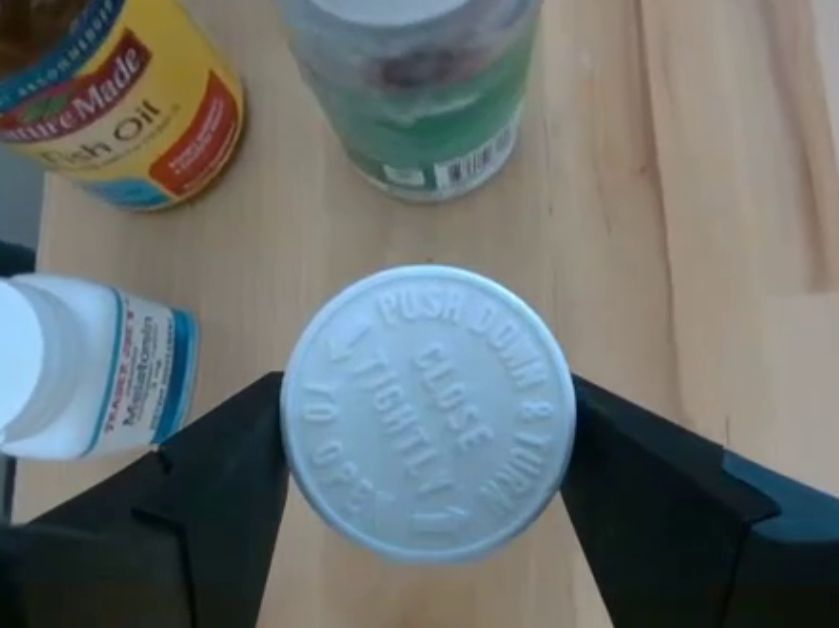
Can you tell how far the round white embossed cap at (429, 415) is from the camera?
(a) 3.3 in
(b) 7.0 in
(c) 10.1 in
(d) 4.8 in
(a)
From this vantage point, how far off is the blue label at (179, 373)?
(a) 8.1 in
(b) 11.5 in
(a)
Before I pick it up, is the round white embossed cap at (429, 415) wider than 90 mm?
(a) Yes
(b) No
(b)
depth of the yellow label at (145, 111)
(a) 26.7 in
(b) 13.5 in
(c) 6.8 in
(c)
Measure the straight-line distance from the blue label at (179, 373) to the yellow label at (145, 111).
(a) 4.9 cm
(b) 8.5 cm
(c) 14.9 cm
(b)
